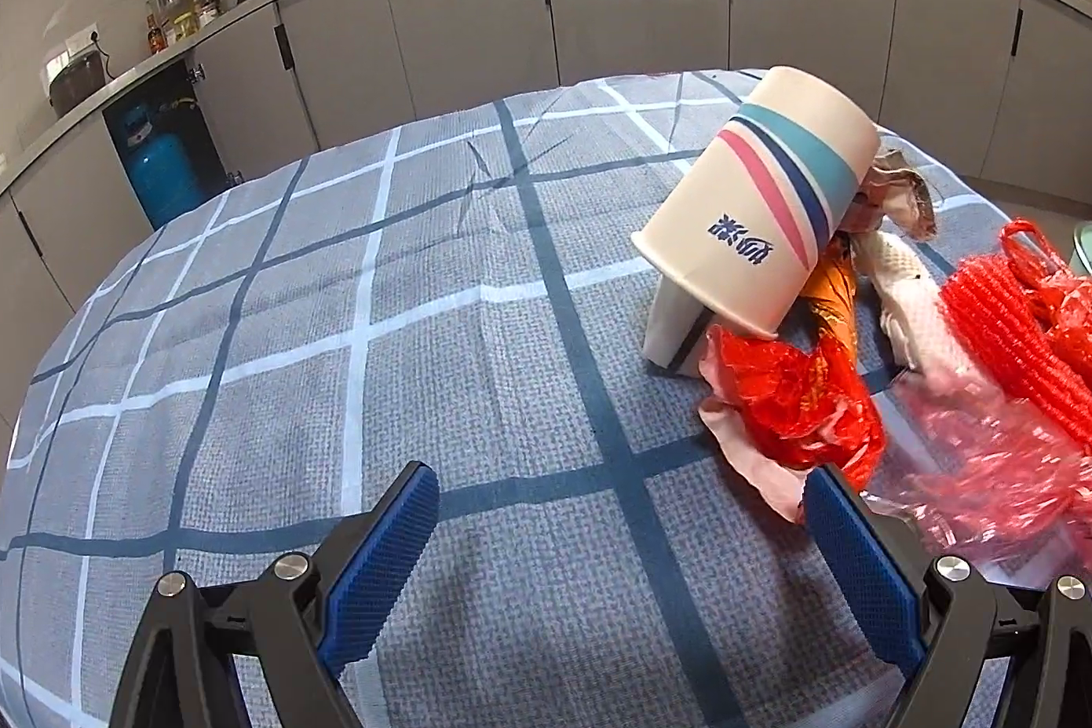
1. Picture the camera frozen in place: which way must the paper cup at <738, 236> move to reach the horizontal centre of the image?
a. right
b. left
b
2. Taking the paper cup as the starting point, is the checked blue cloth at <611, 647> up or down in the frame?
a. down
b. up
a
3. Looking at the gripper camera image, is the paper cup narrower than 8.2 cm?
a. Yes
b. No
a
